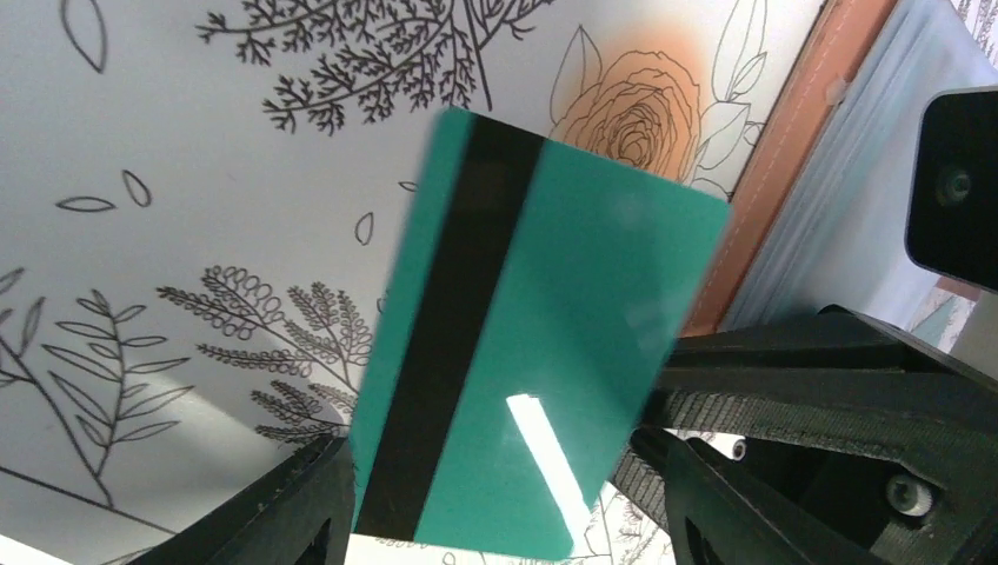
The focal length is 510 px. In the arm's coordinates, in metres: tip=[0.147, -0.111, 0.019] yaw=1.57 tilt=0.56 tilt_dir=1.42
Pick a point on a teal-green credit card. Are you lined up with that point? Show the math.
Teal-green credit card: at (556, 252)
Where the gripper would land: (487, 435)
Offset right in the image ≈ 0.016 m
Offset up in the image ≈ 0.036 m
Image right, in the arm's axes = (cos(yaw), sin(yaw)) = (cos(1.57), sin(1.57)) = (0.001, 1.000)
Image up, in the arm's axes = (-sin(yaw), cos(yaw)) = (-1.000, 0.001)
Move = offset right · image right + offset up · image up = 0.016 · (0.001, 1.000) + 0.036 · (-1.000, 0.001) = (-0.036, 0.016) m
Goal = tip + move = (0.147, -0.111) + (-0.036, 0.016) = (0.111, -0.095) m
Length of the move = √((-0.036)² + 0.016²) = 0.039 m
Lined up (within 0.02 m)? 0.039 ≥ 0.02, so no
